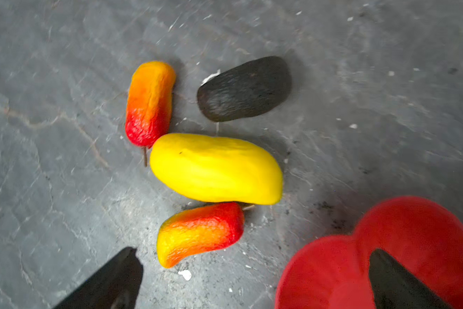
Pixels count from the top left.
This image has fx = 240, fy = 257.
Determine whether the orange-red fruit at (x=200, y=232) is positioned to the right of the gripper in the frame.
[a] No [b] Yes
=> a
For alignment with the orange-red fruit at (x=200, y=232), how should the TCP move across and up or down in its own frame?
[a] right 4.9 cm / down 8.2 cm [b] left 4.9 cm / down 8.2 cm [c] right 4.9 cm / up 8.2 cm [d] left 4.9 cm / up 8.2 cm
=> b
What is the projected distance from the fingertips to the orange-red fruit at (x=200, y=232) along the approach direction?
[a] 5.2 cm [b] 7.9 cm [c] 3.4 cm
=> b
